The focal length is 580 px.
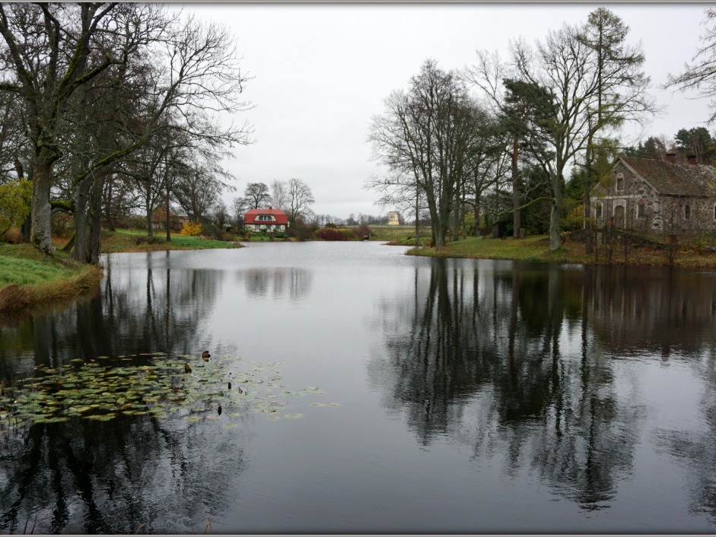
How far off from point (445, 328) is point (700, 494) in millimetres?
7883

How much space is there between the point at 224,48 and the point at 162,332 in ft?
40.8

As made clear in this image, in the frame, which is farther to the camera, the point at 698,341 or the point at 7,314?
the point at 7,314

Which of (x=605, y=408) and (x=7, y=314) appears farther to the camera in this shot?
(x=7, y=314)

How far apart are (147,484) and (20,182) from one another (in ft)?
82.9

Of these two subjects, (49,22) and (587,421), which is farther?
(49,22)

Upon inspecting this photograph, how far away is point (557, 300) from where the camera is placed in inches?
679

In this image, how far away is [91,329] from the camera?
12180 mm

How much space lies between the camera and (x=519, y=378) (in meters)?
8.51

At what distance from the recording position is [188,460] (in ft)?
18.1

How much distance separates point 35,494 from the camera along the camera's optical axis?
4890 millimetres

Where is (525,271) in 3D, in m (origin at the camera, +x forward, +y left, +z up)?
(28.80, -8.30, -0.13)

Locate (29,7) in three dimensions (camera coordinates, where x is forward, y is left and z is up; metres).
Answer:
(18.05, 10.11, 8.02)

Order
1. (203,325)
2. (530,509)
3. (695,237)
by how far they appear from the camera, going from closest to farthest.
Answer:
1. (530,509)
2. (203,325)
3. (695,237)

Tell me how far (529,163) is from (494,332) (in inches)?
1345

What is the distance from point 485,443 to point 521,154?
42.7 m

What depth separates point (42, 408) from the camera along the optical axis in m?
6.89

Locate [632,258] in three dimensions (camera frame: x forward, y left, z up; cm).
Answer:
(3264, -1546, 54)

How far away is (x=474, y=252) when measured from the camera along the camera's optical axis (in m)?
43.3

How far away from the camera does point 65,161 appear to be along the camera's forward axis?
74.5ft

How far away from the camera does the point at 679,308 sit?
51.3 feet

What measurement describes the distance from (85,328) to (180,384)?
5354mm

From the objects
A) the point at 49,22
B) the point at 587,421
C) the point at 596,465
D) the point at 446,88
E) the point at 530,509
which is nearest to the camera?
the point at 530,509
